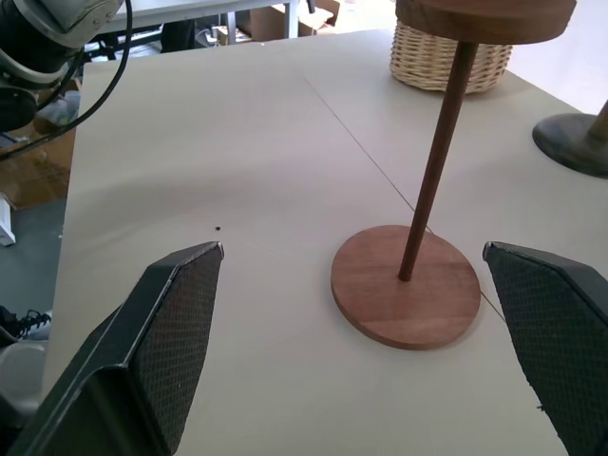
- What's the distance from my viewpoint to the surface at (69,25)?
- 0.290 meters
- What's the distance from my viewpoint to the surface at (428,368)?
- 0.306 meters
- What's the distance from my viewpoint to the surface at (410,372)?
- 0.304 meters
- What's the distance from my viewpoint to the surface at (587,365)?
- 0.066 meters
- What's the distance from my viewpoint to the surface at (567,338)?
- 0.071 meters
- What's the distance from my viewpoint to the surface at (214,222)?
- 0.420 meters
